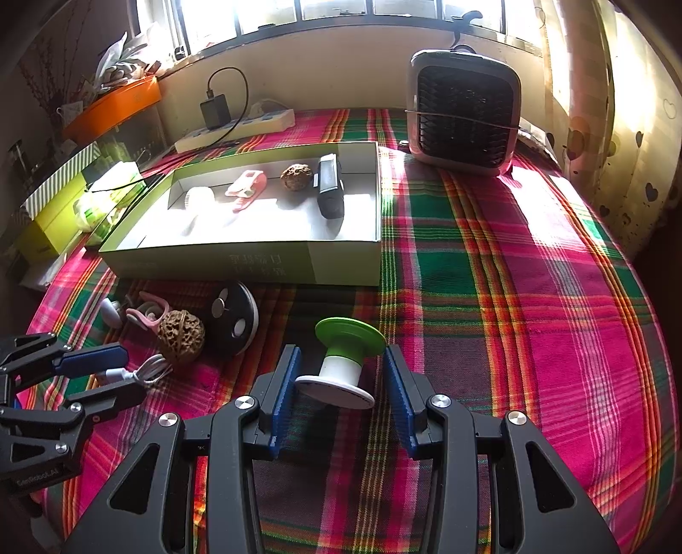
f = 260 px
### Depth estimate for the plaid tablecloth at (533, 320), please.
12.8 centimeters

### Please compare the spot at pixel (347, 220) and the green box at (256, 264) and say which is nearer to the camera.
the green box at (256, 264)

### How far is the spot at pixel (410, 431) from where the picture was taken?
7.0 centimeters

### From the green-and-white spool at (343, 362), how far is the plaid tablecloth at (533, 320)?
12.1 centimeters

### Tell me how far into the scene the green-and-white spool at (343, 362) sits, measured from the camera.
10.4 centimeters

